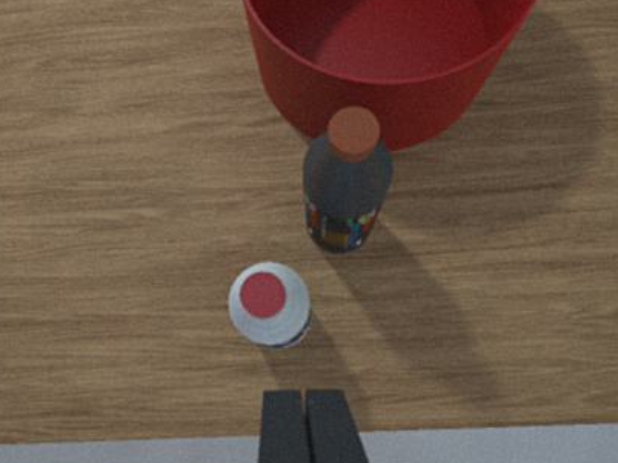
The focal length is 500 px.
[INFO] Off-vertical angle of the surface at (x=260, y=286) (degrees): 90
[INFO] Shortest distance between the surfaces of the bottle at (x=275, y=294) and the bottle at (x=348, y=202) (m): 0.045
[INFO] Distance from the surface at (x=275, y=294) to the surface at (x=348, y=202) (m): 0.079
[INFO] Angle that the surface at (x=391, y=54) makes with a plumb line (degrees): 90
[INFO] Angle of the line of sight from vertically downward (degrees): 15
